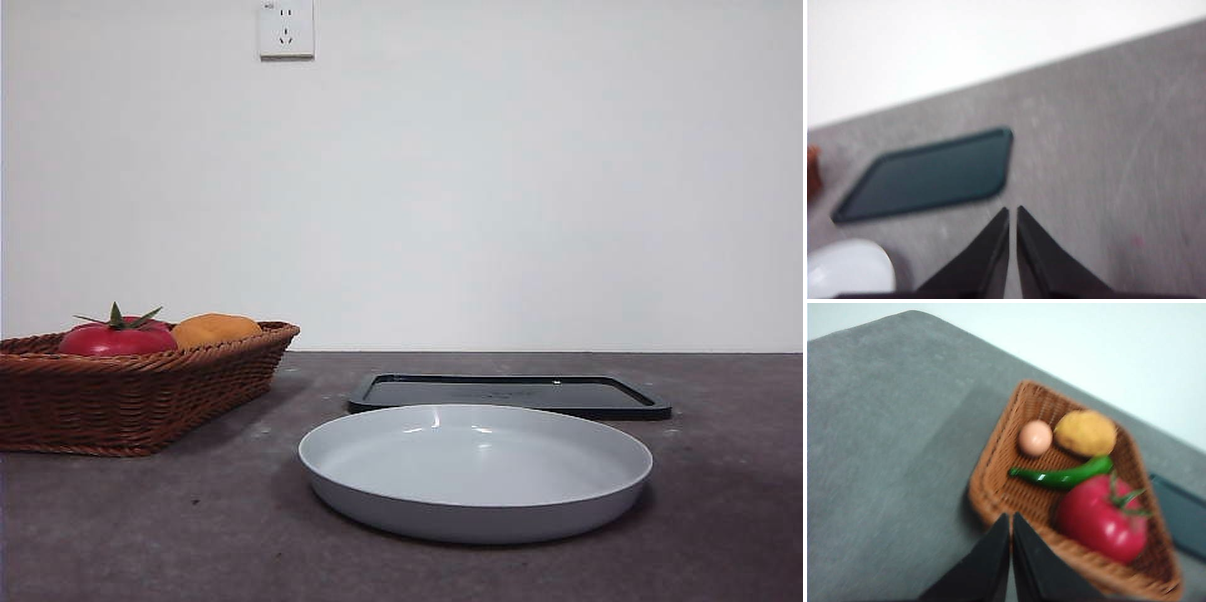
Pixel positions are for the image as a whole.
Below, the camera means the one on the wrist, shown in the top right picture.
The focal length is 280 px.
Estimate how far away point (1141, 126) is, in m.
0.371
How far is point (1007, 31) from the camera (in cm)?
65.9
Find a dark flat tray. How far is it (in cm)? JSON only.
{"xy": [928, 175], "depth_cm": 42.5}
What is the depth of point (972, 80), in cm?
73.0
